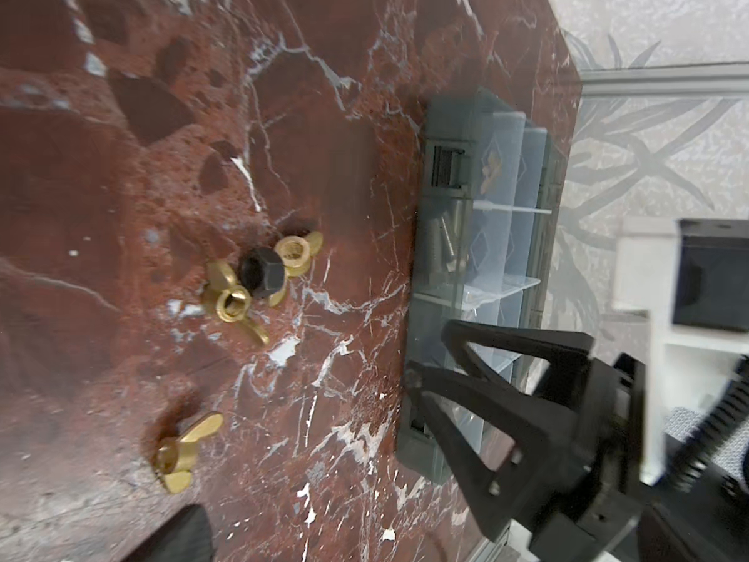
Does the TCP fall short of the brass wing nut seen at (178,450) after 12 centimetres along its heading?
No.
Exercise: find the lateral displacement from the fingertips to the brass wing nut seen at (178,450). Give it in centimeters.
left 11
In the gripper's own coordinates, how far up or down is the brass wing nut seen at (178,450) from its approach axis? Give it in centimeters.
down 5
